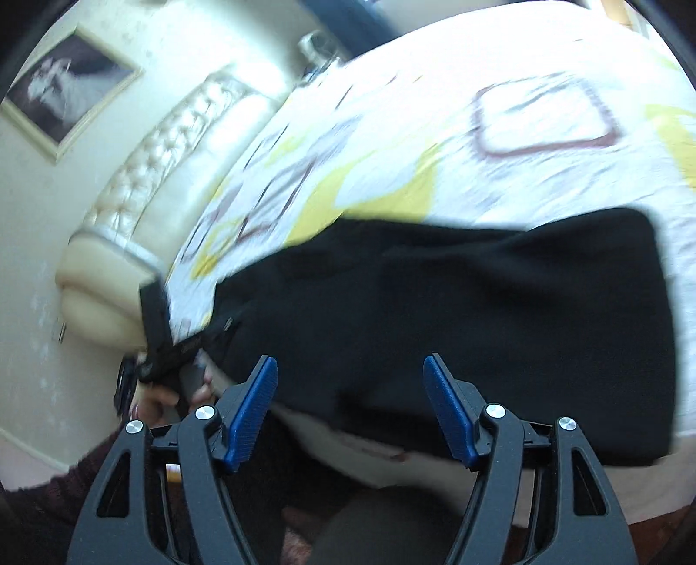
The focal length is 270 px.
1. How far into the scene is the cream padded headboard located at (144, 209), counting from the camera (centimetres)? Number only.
88
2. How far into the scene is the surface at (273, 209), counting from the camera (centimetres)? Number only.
56
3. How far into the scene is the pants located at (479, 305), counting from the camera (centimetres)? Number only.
19
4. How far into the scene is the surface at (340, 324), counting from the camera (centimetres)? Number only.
27
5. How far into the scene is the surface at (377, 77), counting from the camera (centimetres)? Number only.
66
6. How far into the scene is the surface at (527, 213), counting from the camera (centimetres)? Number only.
20
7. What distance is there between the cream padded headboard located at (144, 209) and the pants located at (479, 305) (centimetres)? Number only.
130
